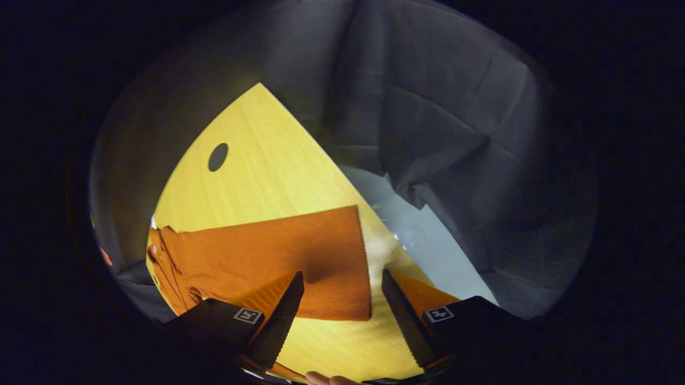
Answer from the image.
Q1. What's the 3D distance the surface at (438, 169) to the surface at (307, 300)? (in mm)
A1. Estimated: 554mm.

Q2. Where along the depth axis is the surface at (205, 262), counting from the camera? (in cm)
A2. 19.2cm from the camera.

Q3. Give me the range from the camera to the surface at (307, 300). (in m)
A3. It's roughly 0.152m from the lens.

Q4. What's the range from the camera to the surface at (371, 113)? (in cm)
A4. Roughly 50.9cm from the viewpoint.

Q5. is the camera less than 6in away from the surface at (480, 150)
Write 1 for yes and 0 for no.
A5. 0

